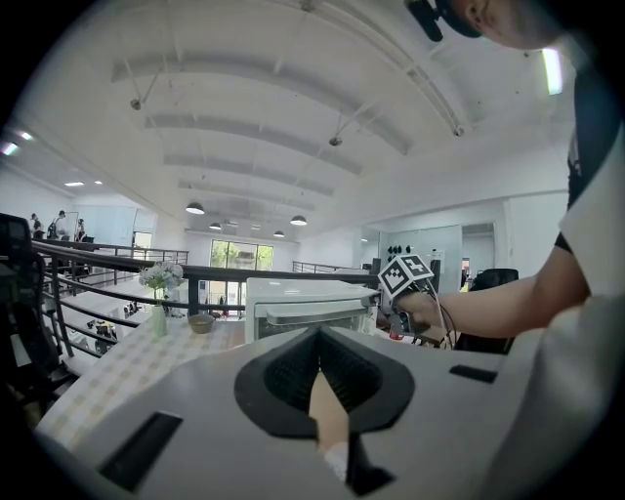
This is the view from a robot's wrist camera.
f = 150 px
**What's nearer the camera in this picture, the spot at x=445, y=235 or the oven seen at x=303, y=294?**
oven seen at x=303, y=294

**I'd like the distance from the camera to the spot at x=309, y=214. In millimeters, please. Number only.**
5958

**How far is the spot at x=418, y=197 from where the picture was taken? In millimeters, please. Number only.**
2404

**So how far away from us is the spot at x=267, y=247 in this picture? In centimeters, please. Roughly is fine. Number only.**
615

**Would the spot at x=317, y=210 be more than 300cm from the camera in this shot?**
Yep

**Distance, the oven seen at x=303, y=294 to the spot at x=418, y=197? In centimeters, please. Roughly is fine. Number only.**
310

